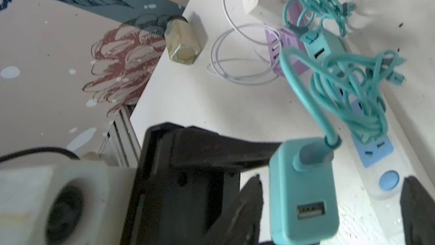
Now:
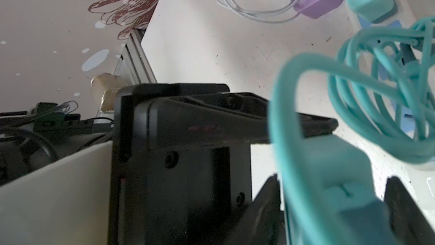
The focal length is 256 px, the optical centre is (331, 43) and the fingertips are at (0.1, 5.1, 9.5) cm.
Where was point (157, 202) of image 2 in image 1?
[167, 213]
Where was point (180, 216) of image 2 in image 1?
[182, 229]
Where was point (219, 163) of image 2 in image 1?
[213, 193]
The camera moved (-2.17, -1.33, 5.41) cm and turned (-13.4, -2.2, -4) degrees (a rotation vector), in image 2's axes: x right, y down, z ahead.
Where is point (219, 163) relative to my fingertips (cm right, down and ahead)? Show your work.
In image 1: (213, 193)
Lens distortion: small
Without the rotation = (213, 193) rotated by (13.4, 2.2, 4) degrees = (228, 112)
Shift in y = 112 - 163 = -51 px
Pixels from centre = 112 - 43 = 69 px
Depth = (focal length × move down - pixels from centre × move ahead) / shift = (256 × (-1.33) - 69 × 5.41) / (-51) = (-340.48 - 373.29) / (-51) = -713.77 / (-51) = 14.0 cm
Right of the camera ≈ -6.2 cm
Down from the camera ≈ 6.1 cm
Offset = (right, down, depth) - fingertips = (-6.2, 6.1, 14.0) - (0.1, 5.1, 9.5) = (-6.3, 1.0, 4.5) cm
Between the fingers? no
